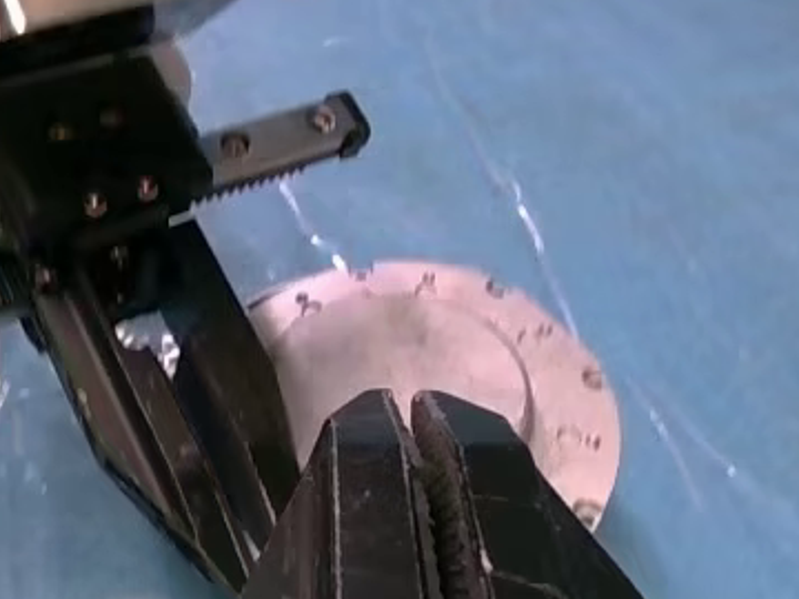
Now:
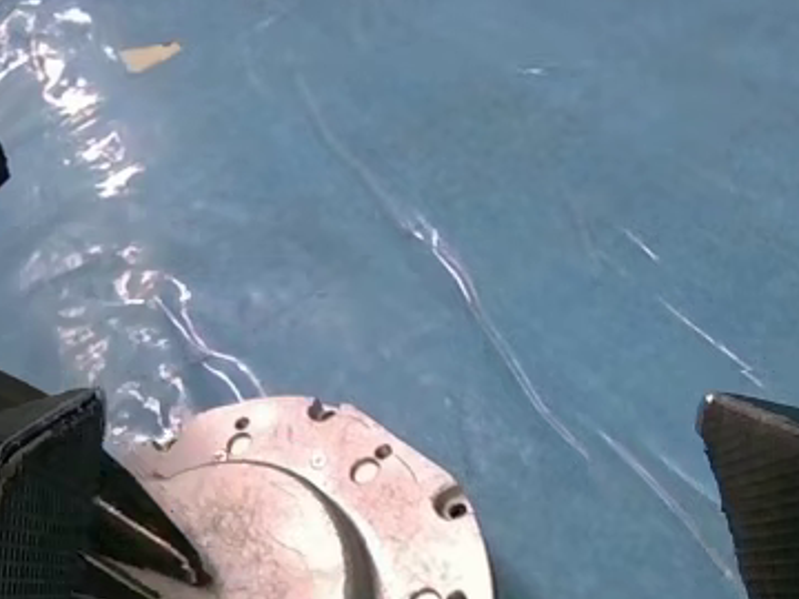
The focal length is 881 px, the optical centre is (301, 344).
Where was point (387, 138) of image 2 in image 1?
[493, 110]
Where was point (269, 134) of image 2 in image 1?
[392, 77]
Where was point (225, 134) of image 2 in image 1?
[353, 65]
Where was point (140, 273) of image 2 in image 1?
hidden
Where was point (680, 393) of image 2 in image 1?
[683, 357]
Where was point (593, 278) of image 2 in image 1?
[638, 261]
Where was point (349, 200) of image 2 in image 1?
[452, 149]
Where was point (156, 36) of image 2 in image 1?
out of view
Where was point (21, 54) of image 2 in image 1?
out of view
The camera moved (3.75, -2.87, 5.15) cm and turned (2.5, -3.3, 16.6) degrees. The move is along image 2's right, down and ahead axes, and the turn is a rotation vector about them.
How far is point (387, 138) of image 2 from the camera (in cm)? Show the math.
Match in image 1: (493, 110)
Lens distortion: small
Corrected for the turn = (493, 110) rotated by (-2.5, 3.3, -16.6) degrees = (474, 96)
Shift in x = 474 - 387 = 87 px
Pixels from centre = 474 - 301 = 173 px
Depth = (focal length · move right - pixels from centre · move ahead) / shift = (881 · 3.75 - 173 · 5.15) / 87 = (3303.75 - 890.95) / 87 = 2412.8 / 87 = 27.7 cm
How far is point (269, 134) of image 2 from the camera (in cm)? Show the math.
Match in image 1: (392, 77)
Lens distortion: small
Corrected for the turn = (392, 77) rotated by (-2.5, 3.3, -16.6) degrees = (367, 95)
Shift in x = 367 - 269 = 98 px
Pixels from centre = 367 - 301 = 66 px
Depth = (focal length · move right - pixels from centre · move ahead) / shift = (881 · 3.75 - 66 · 5.15) / 98 = (3303.75 - 339.9) / 98 = 2963.85 / 98 = 30.2 cm
